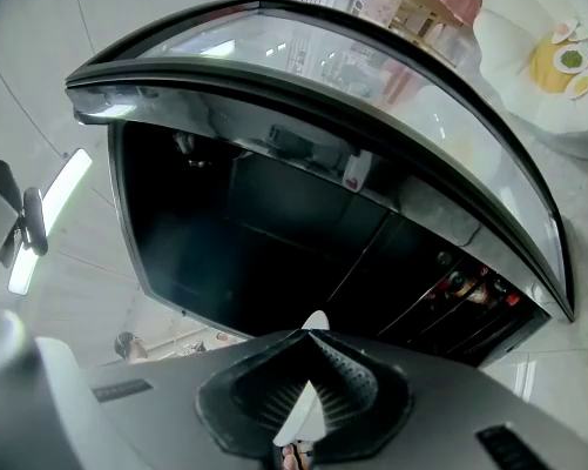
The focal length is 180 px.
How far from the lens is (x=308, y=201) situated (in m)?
0.459

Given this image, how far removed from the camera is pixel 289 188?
45.1 cm

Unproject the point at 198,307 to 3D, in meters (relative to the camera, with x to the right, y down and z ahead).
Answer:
(-0.186, 0.138, 0.309)

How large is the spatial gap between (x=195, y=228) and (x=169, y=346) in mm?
4961

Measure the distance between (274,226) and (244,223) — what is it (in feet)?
0.300

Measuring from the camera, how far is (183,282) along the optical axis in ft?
1.089

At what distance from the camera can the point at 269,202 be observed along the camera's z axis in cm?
48.0

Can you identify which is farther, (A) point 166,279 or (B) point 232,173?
(B) point 232,173

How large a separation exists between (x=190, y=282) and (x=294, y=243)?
0.299m

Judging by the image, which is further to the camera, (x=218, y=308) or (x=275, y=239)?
(x=275, y=239)

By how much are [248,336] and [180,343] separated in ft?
16.935

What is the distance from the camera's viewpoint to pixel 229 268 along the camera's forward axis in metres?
0.408

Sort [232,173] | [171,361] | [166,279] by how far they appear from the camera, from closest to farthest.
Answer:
[171,361] < [166,279] < [232,173]

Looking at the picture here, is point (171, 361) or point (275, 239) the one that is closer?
point (171, 361)

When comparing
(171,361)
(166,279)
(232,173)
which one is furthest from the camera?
(232,173)

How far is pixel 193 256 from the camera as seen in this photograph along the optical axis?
0.382m

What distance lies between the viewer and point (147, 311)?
270.7cm

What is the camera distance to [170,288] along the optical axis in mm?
313

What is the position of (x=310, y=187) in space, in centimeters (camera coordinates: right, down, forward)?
(4.1, -12.0, 43.9)

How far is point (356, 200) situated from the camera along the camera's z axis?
16.91 inches

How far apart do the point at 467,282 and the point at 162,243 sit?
0.635 meters

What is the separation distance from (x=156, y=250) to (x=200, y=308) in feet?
0.437

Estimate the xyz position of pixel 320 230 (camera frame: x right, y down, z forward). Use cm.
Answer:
(7.6, -1.2, 49.4)
